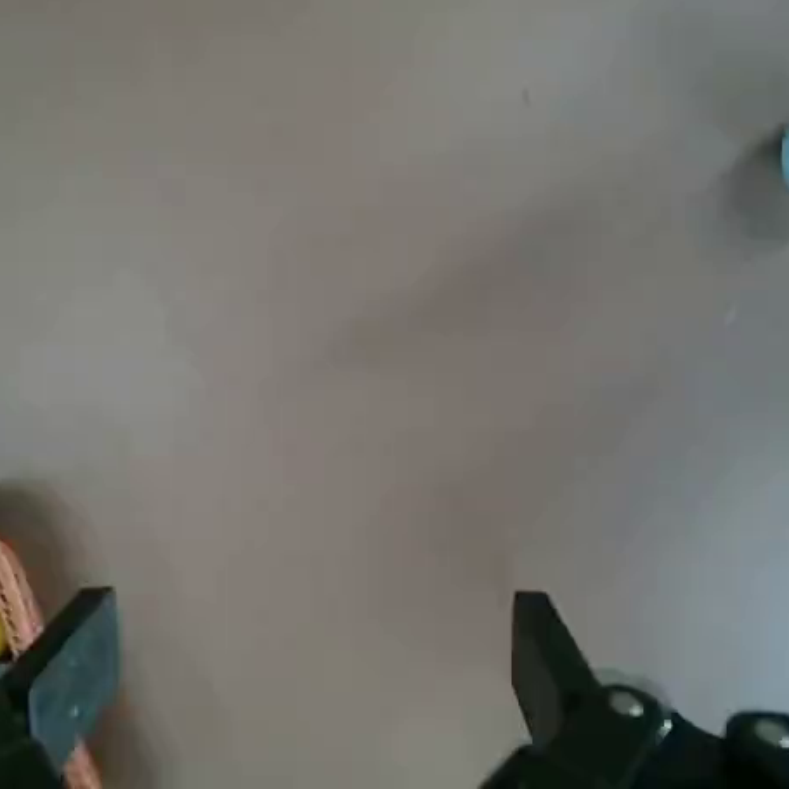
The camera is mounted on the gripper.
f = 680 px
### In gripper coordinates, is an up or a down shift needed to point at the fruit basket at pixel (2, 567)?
In the gripper's own frame, pointing straight at the fruit basket at pixel (2, 567) requires the gripper to move down.

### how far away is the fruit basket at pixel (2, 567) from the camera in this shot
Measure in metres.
Roughly 0.436 metres.

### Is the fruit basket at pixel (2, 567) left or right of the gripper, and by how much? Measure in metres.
0.226 metres to the left to line up with the fruit basket at pixel (2, 567).

